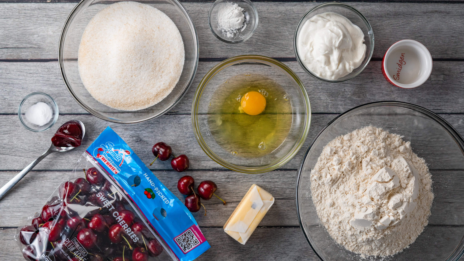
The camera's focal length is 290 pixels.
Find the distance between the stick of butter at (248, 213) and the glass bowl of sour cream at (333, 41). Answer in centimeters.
Roughly 25 cm
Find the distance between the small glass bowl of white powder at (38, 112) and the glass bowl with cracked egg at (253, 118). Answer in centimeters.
Roughly 31 cm
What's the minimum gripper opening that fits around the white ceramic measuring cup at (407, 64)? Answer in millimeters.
Roughly 68 mm
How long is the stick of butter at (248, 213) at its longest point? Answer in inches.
Roughly 3 in
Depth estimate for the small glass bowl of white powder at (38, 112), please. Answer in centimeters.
Roughly 41 cm
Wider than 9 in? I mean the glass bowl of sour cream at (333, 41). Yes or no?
No
